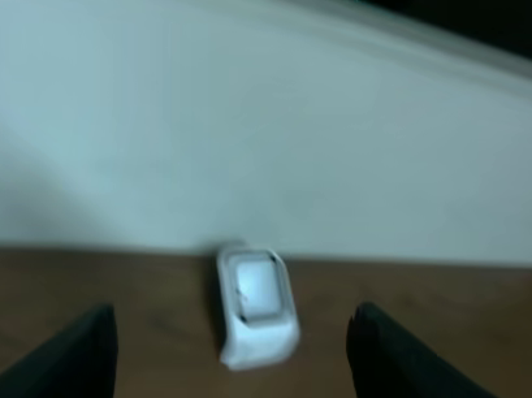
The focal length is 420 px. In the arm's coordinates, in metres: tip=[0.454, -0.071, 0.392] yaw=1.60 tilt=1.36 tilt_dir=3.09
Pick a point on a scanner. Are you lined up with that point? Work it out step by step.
Scanner: pixel (255, 305)
Going straight down, the gripper lands: below the image
Offset right in the image ≈ 0.153 m
Offset up in the image ≈ 0.245 m
Image right, in the arm's axes = (cos(yaw), sin(yaw)) = (cos(1.60), sin(1.60)) = (-0.029, 1.000)
Image up, in the arm's axes = (-sin(yaw), cos(yaw)) = (-1.000, -0.029)
Move = offset right · image right + offset up · image up = 0.153 · (-0.029, 1.000) + 0.245 · (-1.000, -0.029) = (-0.249, 0.146) m
New position = tip + move = (0.454, -0.071) + (-0.249, 0.146) = (0.205, 0.075) m
Length of the move = √((-0.249)² + 0.146²) = 0.289 m
Lined up (within 0.02 m)? 0.289 ≥ 0.02, so no
